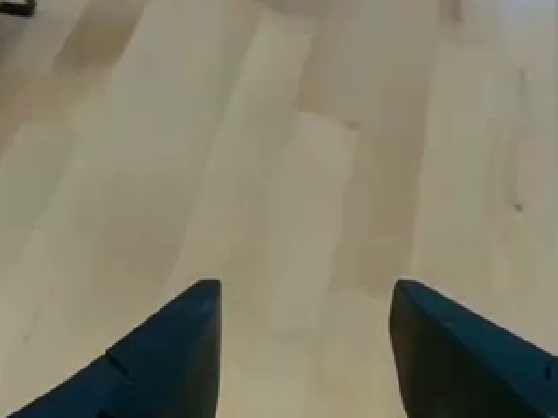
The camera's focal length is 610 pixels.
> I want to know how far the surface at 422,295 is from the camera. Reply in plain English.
I'd estimate 9.9 cm.
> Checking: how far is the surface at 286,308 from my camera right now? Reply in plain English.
The depth is 35.5 cm.
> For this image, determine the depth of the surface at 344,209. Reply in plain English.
The camera is 39.4 cm from the surface at 344,209.
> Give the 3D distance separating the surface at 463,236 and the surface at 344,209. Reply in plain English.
roughly 7.7 cm
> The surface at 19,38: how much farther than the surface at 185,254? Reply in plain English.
By about 9.5 cm.
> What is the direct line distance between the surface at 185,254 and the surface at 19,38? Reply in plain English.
They're about 23.9 cm apart.
